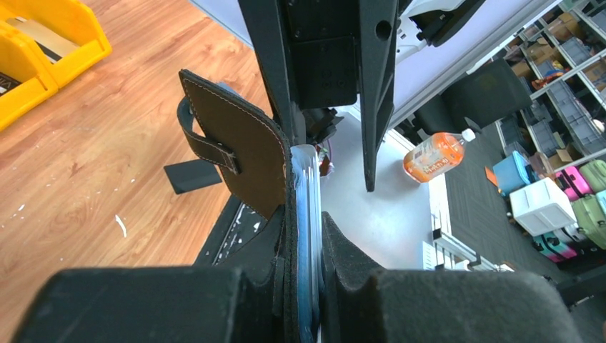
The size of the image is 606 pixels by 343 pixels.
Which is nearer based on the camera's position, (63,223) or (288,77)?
(288,77)

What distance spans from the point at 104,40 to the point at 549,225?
4.064 m

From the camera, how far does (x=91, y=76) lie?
49.5 centimetres

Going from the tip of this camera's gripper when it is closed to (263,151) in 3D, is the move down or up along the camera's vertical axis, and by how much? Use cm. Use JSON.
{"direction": "up", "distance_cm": 2.9}

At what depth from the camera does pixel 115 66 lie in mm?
529

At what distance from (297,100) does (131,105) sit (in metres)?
0.439

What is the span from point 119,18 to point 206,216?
16.83 inches

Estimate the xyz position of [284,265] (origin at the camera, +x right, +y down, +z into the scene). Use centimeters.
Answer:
(-0.6, 2.4, 8.2)

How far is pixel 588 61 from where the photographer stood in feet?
12.794

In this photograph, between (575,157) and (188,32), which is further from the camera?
(575,157)

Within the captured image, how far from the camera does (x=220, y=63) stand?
68.7cm

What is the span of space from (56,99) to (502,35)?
2.891 ft

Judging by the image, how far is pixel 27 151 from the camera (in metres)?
0.394

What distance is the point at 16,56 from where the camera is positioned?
38.8 cm

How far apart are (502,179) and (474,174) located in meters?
0.544

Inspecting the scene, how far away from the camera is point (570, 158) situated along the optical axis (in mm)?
3723

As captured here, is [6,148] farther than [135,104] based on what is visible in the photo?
No

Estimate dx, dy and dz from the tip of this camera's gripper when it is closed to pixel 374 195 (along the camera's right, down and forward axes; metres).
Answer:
(0.167, 0.034, 0.627)

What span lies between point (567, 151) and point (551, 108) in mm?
780

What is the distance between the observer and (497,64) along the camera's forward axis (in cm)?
240.6

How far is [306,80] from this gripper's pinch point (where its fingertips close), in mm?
93

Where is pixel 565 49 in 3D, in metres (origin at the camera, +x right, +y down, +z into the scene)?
(3.631, -1.765, 4.307)

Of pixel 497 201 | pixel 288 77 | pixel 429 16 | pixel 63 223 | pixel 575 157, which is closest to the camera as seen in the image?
pixel 288 77

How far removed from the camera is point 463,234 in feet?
8.662

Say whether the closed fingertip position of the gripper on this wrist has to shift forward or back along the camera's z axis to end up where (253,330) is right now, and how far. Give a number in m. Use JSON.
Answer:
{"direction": "back", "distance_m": 0.106}

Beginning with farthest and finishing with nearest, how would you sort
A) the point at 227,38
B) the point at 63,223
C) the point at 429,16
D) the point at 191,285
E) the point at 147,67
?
the point at 227,38 > the point at 147,67 > the point at 429,16 > the point at 63,223 > the point at 191,285

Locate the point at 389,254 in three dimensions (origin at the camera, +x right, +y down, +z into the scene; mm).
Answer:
(182, 181, 696)
